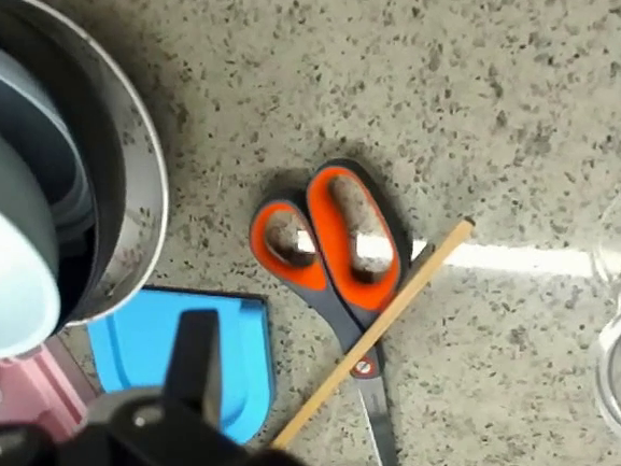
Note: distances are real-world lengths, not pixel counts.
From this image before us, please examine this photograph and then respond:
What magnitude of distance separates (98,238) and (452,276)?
163mm

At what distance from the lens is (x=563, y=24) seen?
0.317m

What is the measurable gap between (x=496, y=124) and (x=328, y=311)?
122mm

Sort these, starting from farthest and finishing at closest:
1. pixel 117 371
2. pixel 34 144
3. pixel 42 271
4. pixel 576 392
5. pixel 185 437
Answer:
pixel 117 371 → pixel 576 392 → pixel 34 144 → pixel 42 271 → pixel 185 437

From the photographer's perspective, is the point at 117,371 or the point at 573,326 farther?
the point at 117,371

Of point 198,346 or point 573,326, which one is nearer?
point 198,346

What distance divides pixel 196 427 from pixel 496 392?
306 millimetres

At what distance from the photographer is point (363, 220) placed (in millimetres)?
376

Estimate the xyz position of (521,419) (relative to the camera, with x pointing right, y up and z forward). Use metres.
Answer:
(0.106, -0.094, 0.395)

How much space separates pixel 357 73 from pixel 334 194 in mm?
58

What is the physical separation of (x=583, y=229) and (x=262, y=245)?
0.147 m

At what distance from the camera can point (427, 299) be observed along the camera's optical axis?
38.3cm

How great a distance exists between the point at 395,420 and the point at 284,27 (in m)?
0.211

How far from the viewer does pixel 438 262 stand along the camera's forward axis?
356 mm

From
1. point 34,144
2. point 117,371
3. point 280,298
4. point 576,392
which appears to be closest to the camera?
point 34,144

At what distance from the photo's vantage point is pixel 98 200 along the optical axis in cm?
32.7

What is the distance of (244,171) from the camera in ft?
1.259

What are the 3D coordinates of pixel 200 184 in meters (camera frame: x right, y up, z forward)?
(-0.055, 0.024, 0.394)

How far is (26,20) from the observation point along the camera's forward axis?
0.345 m

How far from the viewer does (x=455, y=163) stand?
0.351m

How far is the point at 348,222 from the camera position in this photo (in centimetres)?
37.9

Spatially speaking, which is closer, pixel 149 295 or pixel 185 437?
pixel 185 437

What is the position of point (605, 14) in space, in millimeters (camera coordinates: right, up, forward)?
(114, 84, 311)
